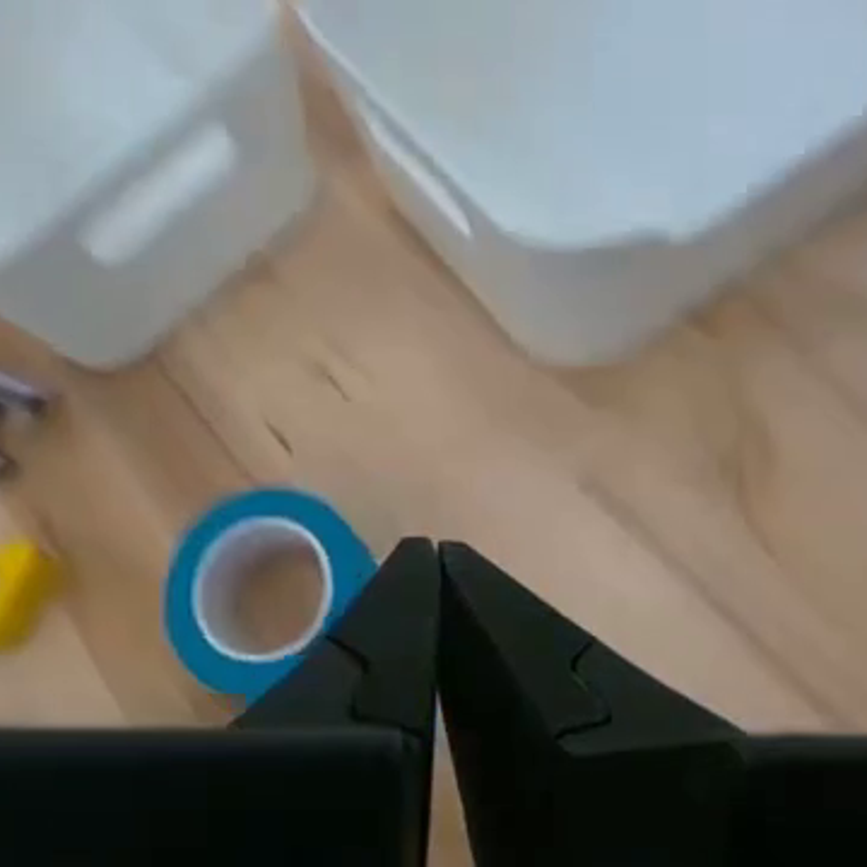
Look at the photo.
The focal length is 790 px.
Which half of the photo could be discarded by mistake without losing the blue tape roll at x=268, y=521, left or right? Right.
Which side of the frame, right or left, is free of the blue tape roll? Right.
